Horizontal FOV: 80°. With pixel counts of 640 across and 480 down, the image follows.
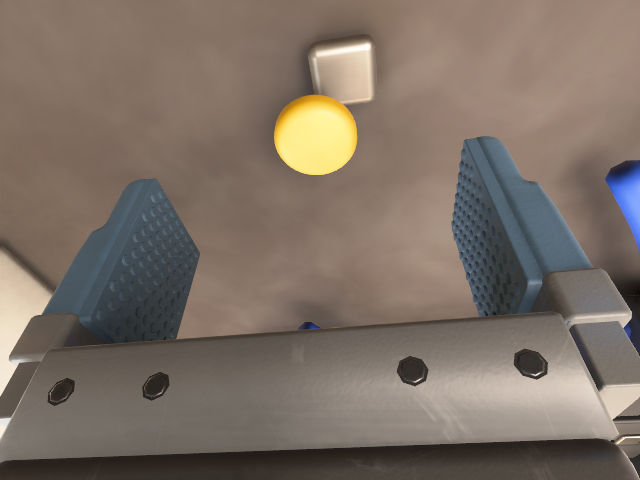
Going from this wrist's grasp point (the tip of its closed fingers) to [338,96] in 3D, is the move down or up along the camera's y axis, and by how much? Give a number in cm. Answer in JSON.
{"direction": "up", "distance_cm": 4.6}

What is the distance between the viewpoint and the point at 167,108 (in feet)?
0.565

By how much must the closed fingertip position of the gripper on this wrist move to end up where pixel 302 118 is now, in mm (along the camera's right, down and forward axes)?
(-4, -31, 7)

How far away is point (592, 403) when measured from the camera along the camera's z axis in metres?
0.054

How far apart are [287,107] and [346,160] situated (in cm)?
3.0

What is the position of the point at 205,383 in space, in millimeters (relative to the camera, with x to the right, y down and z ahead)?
(-19, 24, 65)

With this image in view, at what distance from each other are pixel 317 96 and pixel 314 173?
0.030 m

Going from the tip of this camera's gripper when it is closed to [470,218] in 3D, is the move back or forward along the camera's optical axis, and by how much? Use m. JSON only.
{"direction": "back", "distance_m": 0.018}

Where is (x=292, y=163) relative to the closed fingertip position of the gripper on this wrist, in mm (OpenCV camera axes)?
(-8, -18, 21)

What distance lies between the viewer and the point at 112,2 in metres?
0.141

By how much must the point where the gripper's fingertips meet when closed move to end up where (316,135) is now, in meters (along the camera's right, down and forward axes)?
(0.001, -0.027, 0.012)

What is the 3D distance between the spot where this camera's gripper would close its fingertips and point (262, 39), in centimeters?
7.2

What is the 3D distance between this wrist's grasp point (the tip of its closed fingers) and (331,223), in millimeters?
94

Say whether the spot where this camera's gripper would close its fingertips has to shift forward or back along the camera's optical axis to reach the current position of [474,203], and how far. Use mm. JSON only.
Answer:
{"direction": "back", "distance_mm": 26}

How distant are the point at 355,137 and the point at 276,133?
0.030 metres

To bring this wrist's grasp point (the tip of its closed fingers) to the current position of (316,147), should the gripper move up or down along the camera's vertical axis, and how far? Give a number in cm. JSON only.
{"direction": "up", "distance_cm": 2.3}

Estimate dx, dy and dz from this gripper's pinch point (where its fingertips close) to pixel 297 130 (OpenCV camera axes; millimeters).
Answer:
(-6, -28, 10)

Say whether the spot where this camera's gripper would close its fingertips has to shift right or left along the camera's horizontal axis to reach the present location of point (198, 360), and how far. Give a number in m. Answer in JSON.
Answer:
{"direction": "left", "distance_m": 0.019}

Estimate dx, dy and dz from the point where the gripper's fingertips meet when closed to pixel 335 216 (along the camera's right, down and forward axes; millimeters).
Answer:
(11, -1, 89)

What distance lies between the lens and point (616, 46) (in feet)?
0.495
